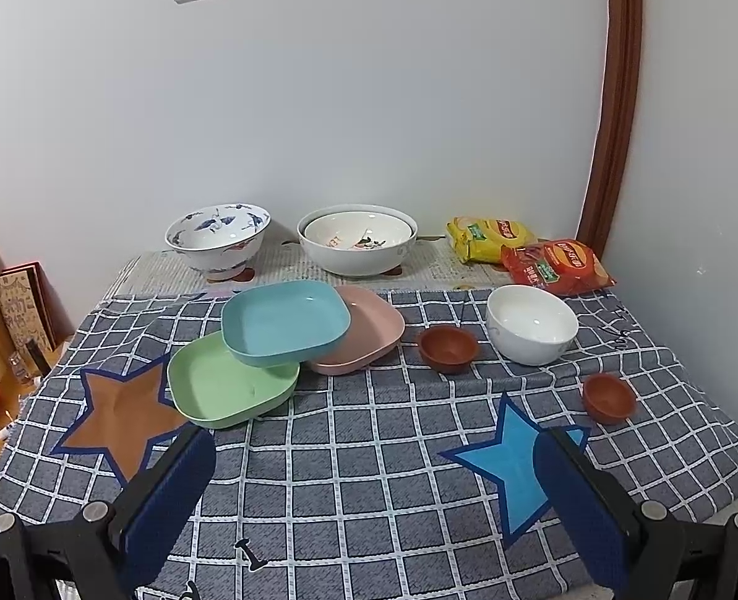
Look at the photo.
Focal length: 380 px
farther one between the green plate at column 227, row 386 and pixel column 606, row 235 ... pixel column 606, row 235
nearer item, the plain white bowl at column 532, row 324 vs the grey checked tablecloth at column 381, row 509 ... the grey checked tablecloth
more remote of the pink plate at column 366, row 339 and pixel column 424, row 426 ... the pink plate at column 366, row 339
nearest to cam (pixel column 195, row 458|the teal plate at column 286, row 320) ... pixel column 195, row 458
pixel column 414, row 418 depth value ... 37.4 cm
